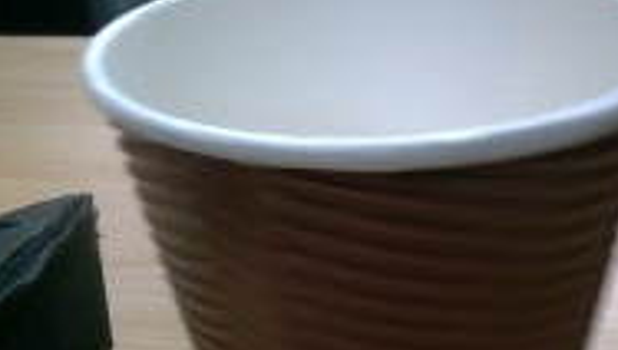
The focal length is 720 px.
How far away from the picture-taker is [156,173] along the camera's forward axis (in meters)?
0.09

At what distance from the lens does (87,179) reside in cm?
31.4

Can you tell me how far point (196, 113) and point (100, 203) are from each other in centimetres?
17.9

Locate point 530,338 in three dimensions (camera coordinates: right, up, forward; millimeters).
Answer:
(30, -22, 93)

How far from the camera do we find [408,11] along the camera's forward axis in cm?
14.4

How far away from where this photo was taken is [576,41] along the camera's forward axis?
0.398ft

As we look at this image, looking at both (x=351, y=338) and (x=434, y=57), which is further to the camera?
(x=434, y=57)

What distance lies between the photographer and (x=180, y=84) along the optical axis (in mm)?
127

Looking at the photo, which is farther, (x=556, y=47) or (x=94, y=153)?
(x=94, y=153)

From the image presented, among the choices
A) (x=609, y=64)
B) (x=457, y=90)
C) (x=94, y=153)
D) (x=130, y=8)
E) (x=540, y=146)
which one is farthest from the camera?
(x=130, y=8)

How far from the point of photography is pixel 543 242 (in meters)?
0.08

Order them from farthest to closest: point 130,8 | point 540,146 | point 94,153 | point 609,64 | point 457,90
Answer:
point 130,8 → point 94,153 → point 457,90 → point 609,64 → point 540,146

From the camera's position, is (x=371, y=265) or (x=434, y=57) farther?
(x=434, y=57)

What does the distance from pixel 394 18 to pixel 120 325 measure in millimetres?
134

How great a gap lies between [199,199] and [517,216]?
1.45 inches

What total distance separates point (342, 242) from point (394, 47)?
0.07 meters

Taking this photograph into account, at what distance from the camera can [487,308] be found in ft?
0.28

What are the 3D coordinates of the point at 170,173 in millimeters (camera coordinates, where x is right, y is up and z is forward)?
(-16, 0, 88)

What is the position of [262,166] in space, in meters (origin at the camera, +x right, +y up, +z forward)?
(-0.005, 0.001, 0.078)

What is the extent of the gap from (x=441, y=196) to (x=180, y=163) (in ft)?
0.10

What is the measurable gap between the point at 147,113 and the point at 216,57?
5.1cm

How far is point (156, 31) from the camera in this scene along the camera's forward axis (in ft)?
0.41

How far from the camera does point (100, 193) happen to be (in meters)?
0.30
